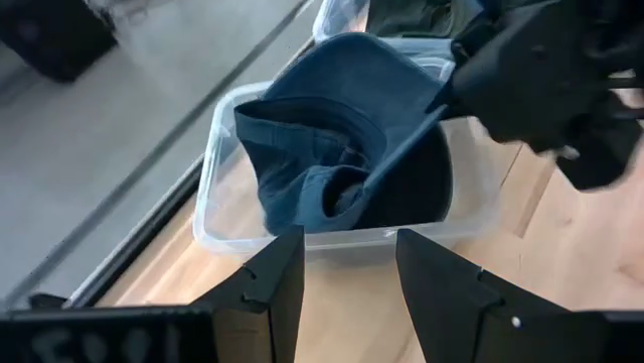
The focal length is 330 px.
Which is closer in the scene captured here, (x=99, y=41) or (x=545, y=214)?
(x=545, y=214)

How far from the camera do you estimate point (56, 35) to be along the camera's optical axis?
204.4 cm

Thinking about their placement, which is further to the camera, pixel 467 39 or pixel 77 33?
pixel 77 33

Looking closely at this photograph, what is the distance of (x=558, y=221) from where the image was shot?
369 millimetres

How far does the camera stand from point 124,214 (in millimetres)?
1618

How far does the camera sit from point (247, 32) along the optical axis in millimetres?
2147

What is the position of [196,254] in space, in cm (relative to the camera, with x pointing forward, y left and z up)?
(43.5, 17.1, -9.4)

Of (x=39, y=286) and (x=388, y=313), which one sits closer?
(x=388, y=313)

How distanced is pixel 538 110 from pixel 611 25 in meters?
0.055

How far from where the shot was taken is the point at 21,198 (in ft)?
5.919

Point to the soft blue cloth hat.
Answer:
(337, 160)

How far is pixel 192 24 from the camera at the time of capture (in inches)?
91.09

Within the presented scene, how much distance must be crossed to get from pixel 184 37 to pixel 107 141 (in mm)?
904

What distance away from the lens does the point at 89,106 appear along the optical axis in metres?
2.087

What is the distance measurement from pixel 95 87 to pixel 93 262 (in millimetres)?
1304

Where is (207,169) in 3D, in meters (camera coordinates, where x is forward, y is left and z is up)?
(0.311, 0.112, 0.014)

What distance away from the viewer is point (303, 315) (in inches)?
14.64

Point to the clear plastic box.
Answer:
(217,172)

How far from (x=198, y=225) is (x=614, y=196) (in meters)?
0.451
